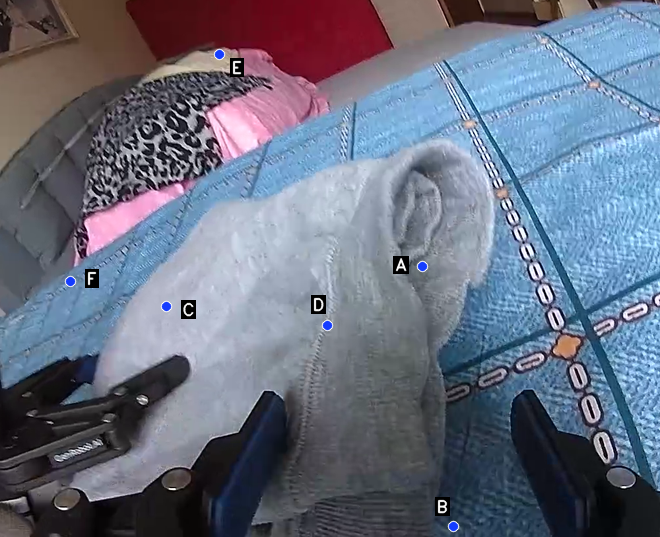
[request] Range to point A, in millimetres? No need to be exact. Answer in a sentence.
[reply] From where the picture was taken, point A is about 150 millimeters away.
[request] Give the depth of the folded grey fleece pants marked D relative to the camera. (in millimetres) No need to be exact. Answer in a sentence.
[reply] The estimated depth of the folded grey fleece pants marked D from the camera is 137 millimeters.
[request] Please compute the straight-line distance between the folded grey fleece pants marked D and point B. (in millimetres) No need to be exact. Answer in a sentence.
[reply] In the real scene, the folded grey fleece pants marked D and point B are separated by 81 millimeters, point to point.
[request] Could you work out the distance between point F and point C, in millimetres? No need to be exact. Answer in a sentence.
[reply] Going straight from point F to point C covers 586 millimeters.
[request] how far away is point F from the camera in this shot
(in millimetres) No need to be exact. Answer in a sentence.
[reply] Point F is at a depth of 661 millimeters.
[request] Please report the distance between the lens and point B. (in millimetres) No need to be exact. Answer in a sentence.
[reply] From the viewpoint of this photo, point B is 109 millimeters away.
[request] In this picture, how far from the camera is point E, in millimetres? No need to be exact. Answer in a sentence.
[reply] By my estimate, point E is 1864 millimeters from the camera.
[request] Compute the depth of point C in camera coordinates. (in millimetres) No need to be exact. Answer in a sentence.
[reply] The camera sees point C at a depth of 233 millimeters.
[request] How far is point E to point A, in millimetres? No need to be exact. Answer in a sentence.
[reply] In the real scene, point E and point A are separated by 2141 millimeters, point to point.
